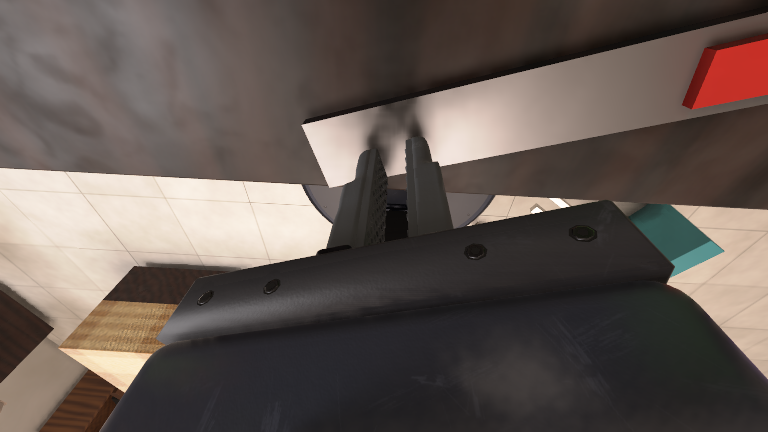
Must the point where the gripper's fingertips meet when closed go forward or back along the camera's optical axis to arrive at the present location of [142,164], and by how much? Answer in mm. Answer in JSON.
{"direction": "forward", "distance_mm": 23}

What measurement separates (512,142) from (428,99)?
0.050 meters

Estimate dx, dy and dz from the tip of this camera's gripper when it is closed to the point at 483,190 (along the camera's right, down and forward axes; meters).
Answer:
(0.056, 0.014, 0.025)

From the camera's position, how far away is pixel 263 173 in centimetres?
17.7

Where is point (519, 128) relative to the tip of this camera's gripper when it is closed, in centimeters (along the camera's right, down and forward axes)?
(6.2, -1.4, -1.0)

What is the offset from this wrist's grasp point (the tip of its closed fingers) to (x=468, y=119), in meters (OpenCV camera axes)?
(0.036, -0.018, -0.011)

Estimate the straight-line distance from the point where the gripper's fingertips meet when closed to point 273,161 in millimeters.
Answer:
75

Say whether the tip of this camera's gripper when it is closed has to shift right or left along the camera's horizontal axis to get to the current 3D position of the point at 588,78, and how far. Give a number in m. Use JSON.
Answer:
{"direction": "right", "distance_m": 0.085}

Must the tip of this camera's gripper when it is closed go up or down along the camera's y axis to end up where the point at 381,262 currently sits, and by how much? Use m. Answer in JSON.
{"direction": "down", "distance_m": 0.041}

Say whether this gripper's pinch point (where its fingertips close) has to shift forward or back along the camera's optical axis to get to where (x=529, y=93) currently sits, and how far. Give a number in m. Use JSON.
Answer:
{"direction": "back", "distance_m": 0.020}

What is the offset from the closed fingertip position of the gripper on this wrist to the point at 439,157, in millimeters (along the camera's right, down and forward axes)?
(24, -2, 3)

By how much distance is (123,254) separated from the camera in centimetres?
145.1

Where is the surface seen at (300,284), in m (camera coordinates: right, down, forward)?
(-0.020, 0.017, 0.069)

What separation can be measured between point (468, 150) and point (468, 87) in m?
0.032

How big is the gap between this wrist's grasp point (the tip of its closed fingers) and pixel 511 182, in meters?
0.075

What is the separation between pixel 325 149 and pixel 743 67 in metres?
0.186

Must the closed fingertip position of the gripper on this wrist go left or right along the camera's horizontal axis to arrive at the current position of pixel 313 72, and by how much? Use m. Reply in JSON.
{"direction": "left", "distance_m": 0.041}

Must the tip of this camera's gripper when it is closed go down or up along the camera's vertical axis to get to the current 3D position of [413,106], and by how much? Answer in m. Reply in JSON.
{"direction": "up", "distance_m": 0.023}

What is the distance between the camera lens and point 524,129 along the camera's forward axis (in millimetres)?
143

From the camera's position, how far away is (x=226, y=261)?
1.451 metres
